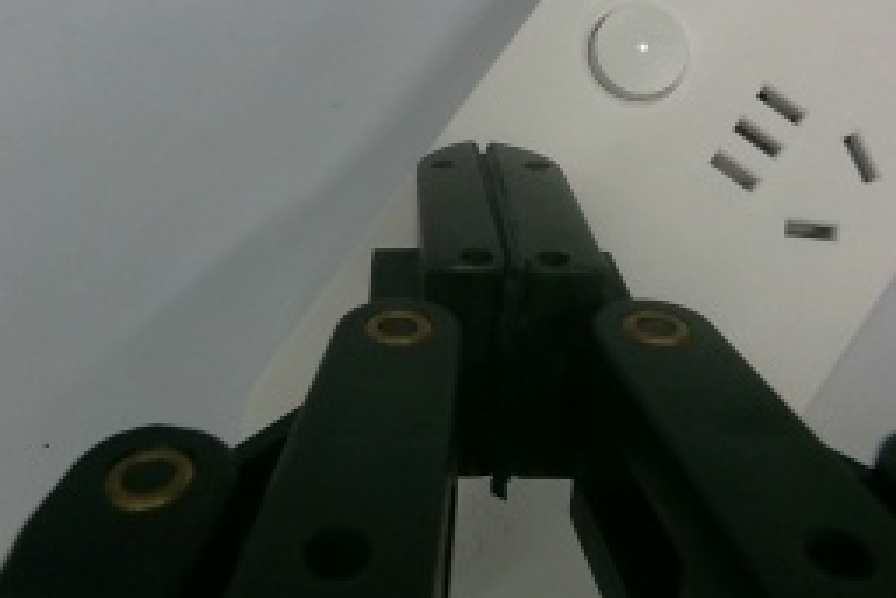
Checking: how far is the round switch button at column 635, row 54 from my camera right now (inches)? That's 4.5 inches.
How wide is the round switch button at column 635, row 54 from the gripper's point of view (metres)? About 0.015 metres, judging by the image.
